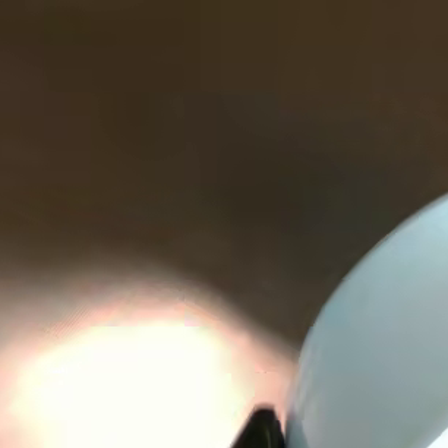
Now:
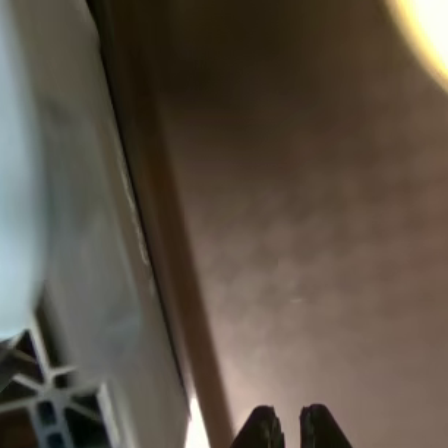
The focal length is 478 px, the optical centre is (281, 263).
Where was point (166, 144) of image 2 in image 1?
out of view
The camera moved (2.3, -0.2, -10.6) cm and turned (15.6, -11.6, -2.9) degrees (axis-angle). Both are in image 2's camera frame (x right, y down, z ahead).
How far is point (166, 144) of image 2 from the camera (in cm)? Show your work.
In image 1: out of view, so can't triangulate
Depth by eye ≈ 20.1 cm
